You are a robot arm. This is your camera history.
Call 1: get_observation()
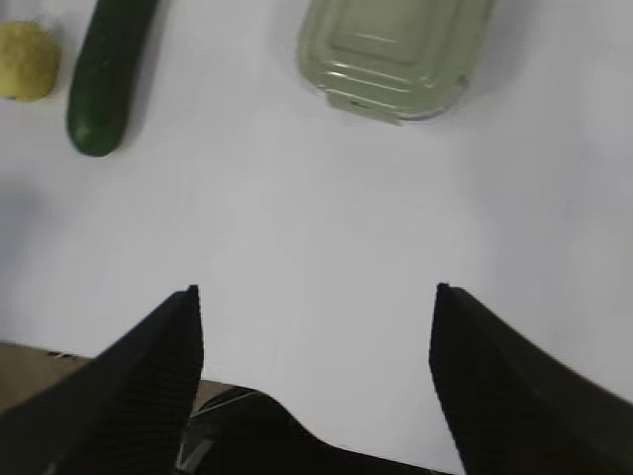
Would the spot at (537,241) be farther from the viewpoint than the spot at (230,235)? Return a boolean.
false
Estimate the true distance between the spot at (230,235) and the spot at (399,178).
~13.0cm
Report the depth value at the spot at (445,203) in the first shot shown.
~31.6cm
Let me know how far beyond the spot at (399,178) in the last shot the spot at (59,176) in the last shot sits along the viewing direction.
~8.8cm
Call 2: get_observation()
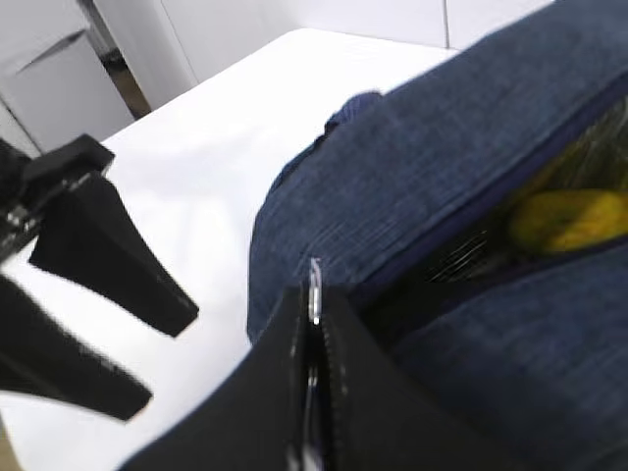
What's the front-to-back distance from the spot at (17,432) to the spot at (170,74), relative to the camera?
~110.7cm
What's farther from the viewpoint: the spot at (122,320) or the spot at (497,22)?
the spot at (497,22)
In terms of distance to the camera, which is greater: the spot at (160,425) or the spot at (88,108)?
the spot at (88,108)
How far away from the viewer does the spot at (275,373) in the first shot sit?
~33.5cm
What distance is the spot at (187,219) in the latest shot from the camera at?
~50.2cm
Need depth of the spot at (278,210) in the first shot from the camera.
~35.1cm
